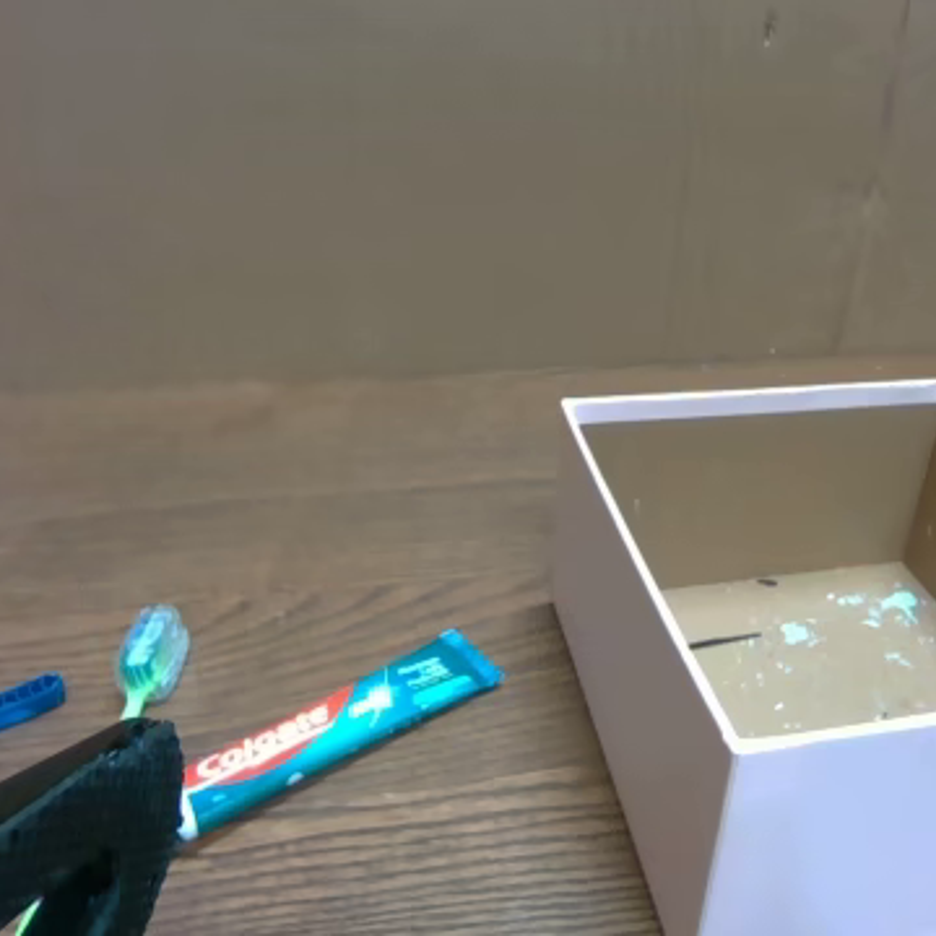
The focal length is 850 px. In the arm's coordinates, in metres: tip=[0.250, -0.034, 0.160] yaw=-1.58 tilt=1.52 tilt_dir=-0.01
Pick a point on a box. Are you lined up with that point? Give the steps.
Box: pixel (804, 529)
Going straight down, the gripper lands: below the image
Gap right in the image ≈ 0.117 m
Gap up in the image ≈ 0.275 m
Image right, in the arm's axes = (cos(yaw), sin(yaw)) = (cos(-1.58), sin(-1.58)) = (-0.009, -1.000)
Image up, in the arm's axes = (-sin(yaw), cos(yaw)) = (1.000, -0.009)
Move = gap right × image right + gap up × image up = 0.117 × (-0.009, -1.000) + 0.275 × (1.000, -0.009) = (0.274, -0.119) m
New position = tip + move = (0.250, -0.034) + (0.274, -0.119) = (0.524, -0.153) m
Length of the move = √(0.274² + (-0.119)²) = 0.299 m
Lined up (within 0.02 m)? 0.299 ≥ 0.02, so no
